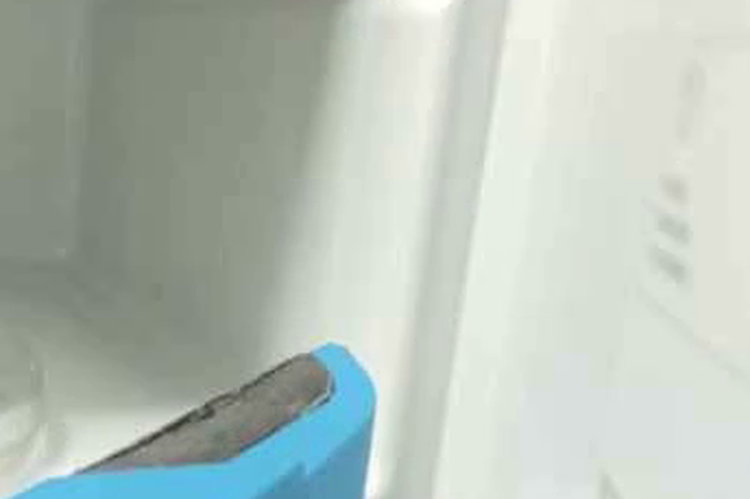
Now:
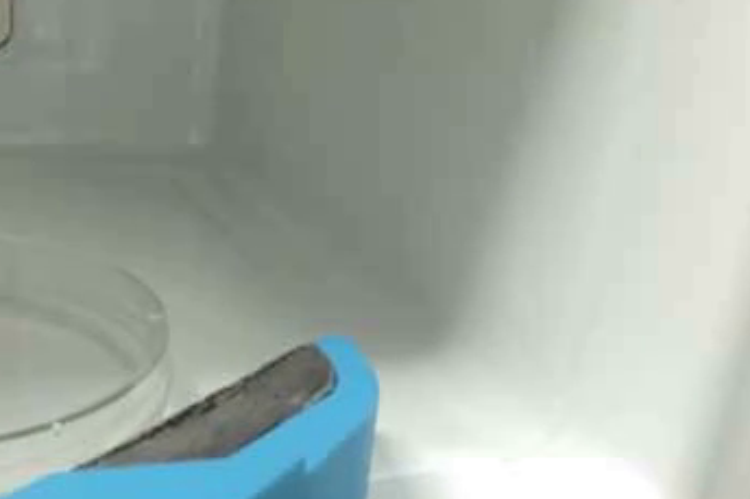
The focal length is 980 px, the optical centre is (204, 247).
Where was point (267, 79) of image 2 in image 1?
[119, 201]
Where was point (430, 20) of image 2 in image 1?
[231, 159]
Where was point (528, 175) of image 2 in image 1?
[294, 265]
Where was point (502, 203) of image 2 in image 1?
[280, 286]
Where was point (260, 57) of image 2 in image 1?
[113, 184]
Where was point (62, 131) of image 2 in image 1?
out of view
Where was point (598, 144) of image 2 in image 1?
[331, 242]
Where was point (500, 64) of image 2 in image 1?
[275, 190]
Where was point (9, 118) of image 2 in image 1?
out of view
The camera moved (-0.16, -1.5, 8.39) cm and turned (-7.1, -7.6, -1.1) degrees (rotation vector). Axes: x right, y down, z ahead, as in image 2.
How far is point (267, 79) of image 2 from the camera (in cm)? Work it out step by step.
In image 1: (119, 201)
Lens distortion: small
Without the rotation = (119, 201) rotated by (7.1, 7.6, 1.1) degrees = (251, 78)
Parallax in x = 251 - 267 = -16 px
Pixels from centre = 251 - 204 = 47 px
Depth = (focal length * move right - pixels from centre * move ahead) / parallax = (980 * (-0.16) - 47 * 8.39) / (-16) = (-156.8 - 394.33) / (-16) = -551.13 / (-16) = 34.4 cm
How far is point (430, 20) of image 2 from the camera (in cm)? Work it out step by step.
In image 1: (231, 159)
Lens distortion: small
Without the rotation = (231, 159) rotated by (7.1, 7.6, 1.1) degrees = (367, 34)
Parallax in x = 367 - 430 = -63 px
Pixels from centre = 367 - 204 = 163 px
Depth = (focal length * move right - pixels from centre * move ahead) / parallax = (980 * (-0.16) - 163 * 8.39) / (-63) = (-156.8 - 1367.57) / (-63) = -1524.37 / (-63) = 24.2 cm
